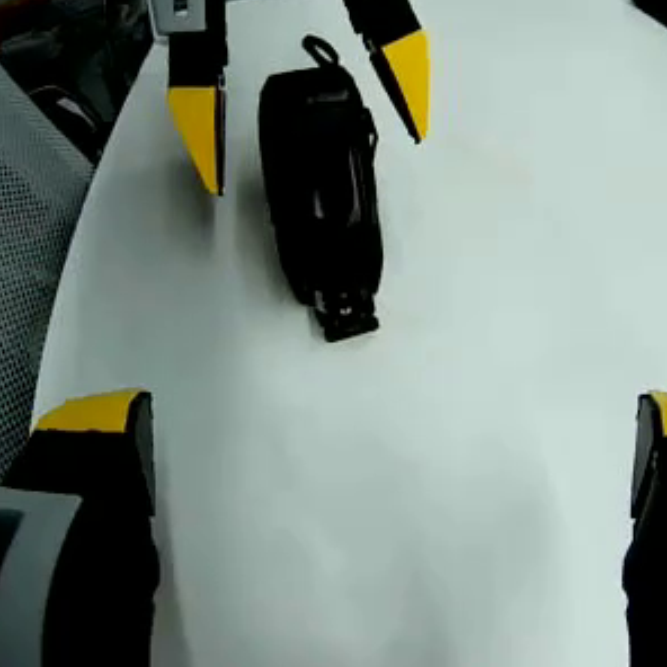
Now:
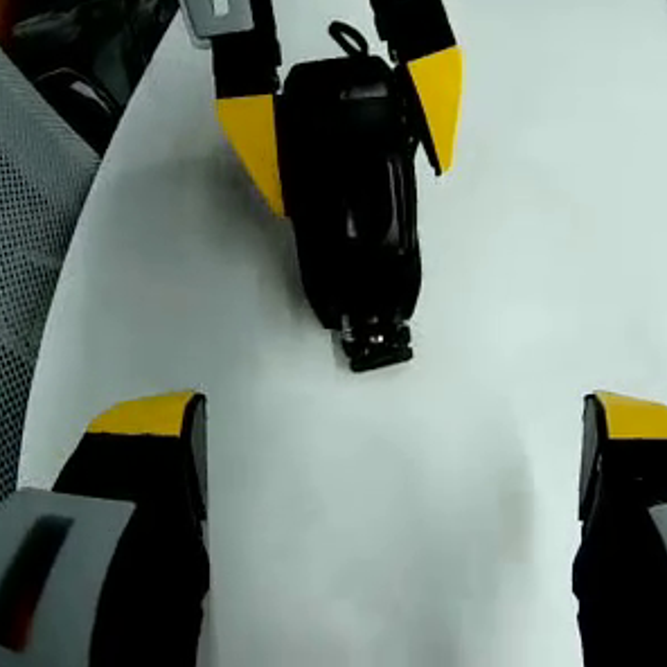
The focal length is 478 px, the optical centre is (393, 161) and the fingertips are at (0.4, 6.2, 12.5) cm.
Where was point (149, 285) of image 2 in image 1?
[142, 282]
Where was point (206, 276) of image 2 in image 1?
[195, 268]
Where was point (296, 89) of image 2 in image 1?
[270, 95]
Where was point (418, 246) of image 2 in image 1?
[378, 224]
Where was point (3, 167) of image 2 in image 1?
[5, 177]
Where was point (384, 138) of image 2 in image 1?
[345, 135]
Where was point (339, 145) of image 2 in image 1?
[309, 139]
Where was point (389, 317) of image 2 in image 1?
[356, 290]
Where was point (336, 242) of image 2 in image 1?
[307, 223]
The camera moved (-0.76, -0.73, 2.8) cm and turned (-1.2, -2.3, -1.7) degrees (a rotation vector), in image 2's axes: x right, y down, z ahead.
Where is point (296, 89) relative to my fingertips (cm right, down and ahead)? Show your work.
Match in image 1: (270, 95)
Lens distortion: small
With the camera's turn undone = (270, 95) rotated by (1.2, 2.3, 1.7) degrees = (292, 82)
Shift in y = 82 - 89 = -7 px, too small to triangulate
Estimated depth ≈ 16.6 cm
Right of the camera ≈ -3.5 cm
Down from the camera ≈ -2.6 cm
Offset = (right, down, depth) - fingertips = (-3.5, -2.6, 16.6) - (0.4, 6.2, 12.5) = (-3.9, -8.8, 4.1) cm
Would closing now pinch that exact spot? no
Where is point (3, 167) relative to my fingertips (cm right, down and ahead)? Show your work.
Match in image 1: (5, 177)
Lens distortion: too large to triangulate
Estimated depth ≈ 20.7 cm
Right of the camera ≈ -22.4 cm
Down from the camera ≈ 0.3 cm
Offset = (right, down, depth) - fingertips = (-22.4, 0.3, 20.7) - (0.4, 6.2, 12.5) = (-22.8, -5.9, 8.2) cm
Would closing now pinch that exact spot? no
